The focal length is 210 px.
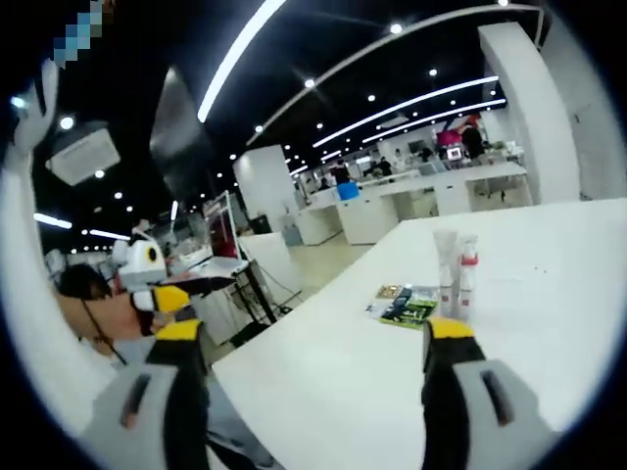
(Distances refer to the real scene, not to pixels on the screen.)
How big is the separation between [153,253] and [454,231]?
53.2cm

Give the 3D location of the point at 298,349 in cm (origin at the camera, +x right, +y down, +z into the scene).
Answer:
(-4.0, 27.9, 43.6)

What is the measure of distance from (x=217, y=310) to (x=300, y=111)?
3.907 meters

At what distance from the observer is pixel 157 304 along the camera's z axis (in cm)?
17.2

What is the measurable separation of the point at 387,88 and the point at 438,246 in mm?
4557

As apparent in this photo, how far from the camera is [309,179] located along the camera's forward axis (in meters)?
5.157

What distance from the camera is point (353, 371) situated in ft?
1.056

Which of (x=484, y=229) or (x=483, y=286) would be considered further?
(x=484, y=229)

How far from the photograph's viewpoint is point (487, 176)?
1.538 m

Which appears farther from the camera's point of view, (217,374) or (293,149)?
(293,149)

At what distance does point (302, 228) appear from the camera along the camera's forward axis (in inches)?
160.43

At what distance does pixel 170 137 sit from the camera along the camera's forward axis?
1.756ft

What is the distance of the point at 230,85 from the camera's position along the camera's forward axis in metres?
2.137

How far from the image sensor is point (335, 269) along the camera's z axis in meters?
2.606

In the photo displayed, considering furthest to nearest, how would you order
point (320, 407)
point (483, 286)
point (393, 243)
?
point (393, 243)
point (483, 286)
point (320, 407)

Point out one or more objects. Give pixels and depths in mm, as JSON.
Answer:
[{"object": "white tube-shaped bottle", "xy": [447, 262], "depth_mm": 336}, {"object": "small gold packet", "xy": [388, 292], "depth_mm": 544}, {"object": "spray bottle", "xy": [466, 264], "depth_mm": 307}]

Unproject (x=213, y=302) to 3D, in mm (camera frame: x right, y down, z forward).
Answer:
(-927, 631, 1633)

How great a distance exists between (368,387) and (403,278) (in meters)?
0.380
